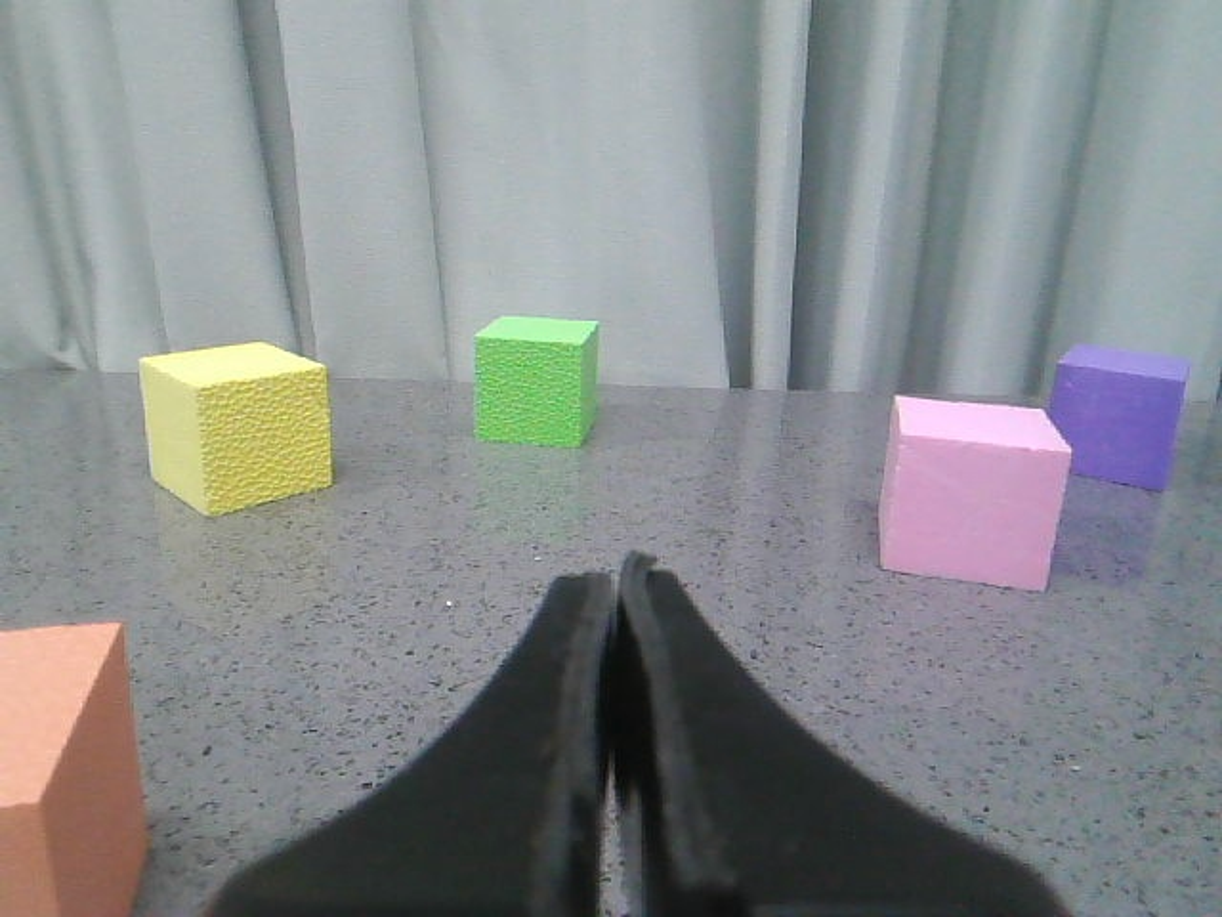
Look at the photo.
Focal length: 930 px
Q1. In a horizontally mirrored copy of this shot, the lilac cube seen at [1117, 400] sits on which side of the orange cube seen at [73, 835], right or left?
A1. left

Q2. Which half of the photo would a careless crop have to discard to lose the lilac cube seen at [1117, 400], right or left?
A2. right

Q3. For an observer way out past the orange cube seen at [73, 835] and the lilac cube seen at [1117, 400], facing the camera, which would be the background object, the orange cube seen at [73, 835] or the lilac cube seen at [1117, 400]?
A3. the orange cube

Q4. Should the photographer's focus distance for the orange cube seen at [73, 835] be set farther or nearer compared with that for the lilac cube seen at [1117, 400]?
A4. nearer

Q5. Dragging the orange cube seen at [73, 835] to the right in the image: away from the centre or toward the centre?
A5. toward the centre

